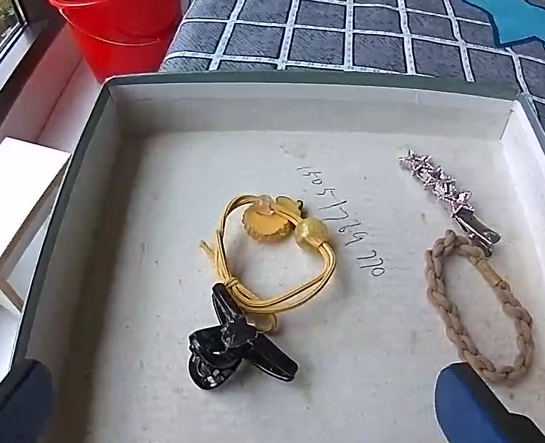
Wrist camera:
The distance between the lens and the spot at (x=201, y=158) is 21.3 centimeters.
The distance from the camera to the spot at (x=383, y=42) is 27.6 centimeters.
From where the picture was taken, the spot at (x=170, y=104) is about 21.2 centimeters away.
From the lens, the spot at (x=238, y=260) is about 18.2 centimeters away.
